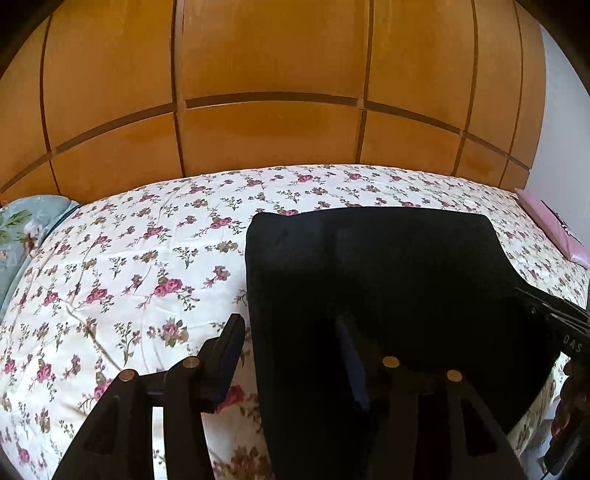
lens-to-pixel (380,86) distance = 14.4 in.
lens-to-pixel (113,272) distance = 8.1 in.
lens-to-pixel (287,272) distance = 6.2 in.
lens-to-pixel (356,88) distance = 14.4 in.
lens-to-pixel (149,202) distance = 12.8 in.
